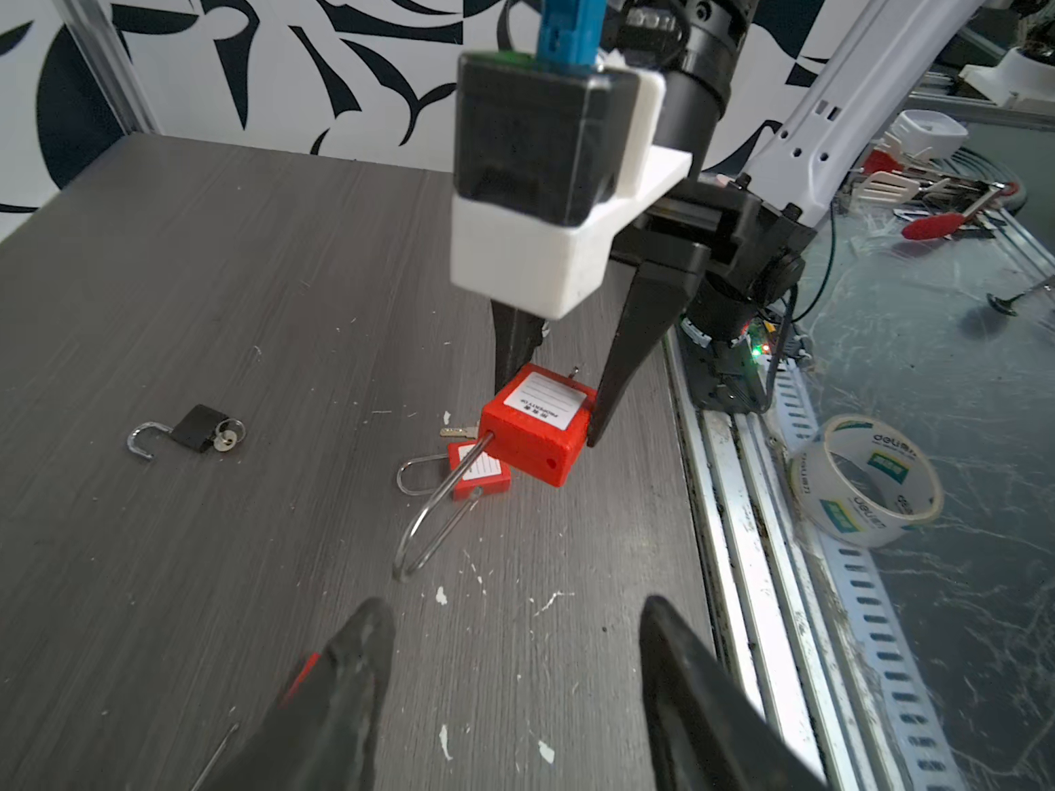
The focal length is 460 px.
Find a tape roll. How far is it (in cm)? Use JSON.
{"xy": [877, 464], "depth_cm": 38.9}
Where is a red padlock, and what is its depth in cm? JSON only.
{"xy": [537, 413], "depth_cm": 18.1}
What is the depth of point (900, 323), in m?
0.524
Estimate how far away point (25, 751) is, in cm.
25.1
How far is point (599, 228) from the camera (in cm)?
9.8
